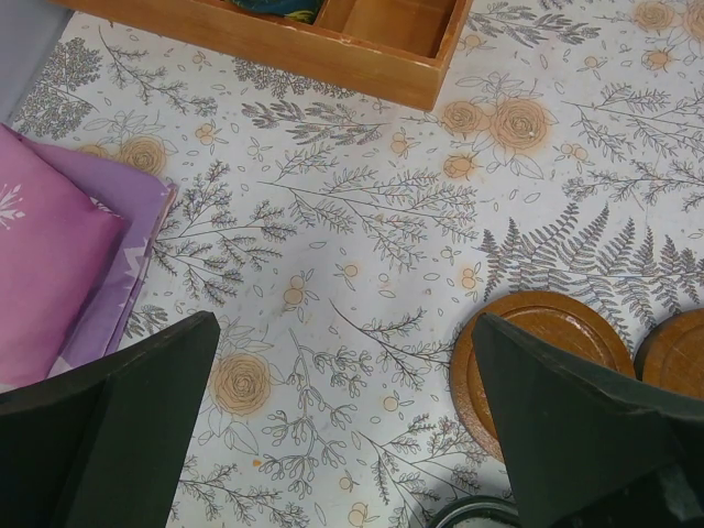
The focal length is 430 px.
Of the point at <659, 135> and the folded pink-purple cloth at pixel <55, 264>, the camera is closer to the folded pink-purple cloth at pixel <55, 264>.
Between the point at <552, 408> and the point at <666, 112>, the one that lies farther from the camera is the point at <666, 112>.
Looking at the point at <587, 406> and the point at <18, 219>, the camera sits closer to the point at <587, 406>.
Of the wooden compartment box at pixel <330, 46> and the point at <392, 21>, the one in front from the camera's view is the wooden compartment box at pixel <330, 46>.
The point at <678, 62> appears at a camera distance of 31.3 centimetres.
